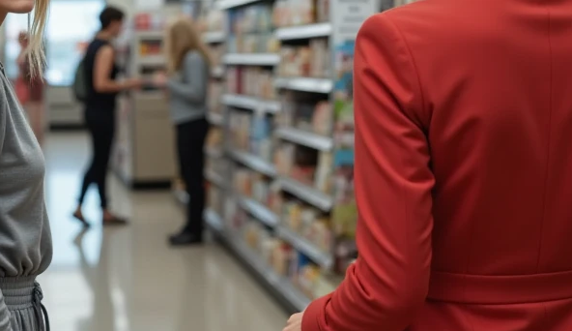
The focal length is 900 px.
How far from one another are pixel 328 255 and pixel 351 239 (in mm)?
167

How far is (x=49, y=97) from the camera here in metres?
20.0

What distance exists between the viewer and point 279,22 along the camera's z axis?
604 centimetres

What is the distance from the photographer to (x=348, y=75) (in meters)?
4.74

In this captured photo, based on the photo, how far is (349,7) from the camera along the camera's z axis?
4.69 m

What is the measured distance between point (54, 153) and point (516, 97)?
1455 centimetres

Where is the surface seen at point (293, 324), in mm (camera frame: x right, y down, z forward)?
(10, 246, 1410)

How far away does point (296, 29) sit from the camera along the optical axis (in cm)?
558

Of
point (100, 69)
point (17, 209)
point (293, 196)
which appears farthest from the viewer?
point (100, 69)

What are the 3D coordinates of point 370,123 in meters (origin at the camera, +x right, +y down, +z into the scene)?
(0.11, -0.06, 1.20)

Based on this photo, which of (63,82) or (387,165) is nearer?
(387,165)

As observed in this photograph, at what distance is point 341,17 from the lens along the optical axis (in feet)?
15.4

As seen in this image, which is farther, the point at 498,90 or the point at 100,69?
the point at 100,69

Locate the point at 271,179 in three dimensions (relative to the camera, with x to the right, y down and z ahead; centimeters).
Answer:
(-11, 10, 678)

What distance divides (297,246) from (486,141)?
4.39 metres

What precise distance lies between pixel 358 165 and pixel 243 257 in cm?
568

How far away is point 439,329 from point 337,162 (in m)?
3.55

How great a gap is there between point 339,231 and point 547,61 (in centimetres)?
364

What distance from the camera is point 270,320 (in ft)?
17.9

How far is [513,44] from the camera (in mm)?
1211

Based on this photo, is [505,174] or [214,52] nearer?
[505,174]

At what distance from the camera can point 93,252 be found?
7.22 metres

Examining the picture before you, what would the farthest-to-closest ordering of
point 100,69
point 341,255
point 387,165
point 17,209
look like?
point 100,69 → point 341,255 → point 17,209 → point 387,165
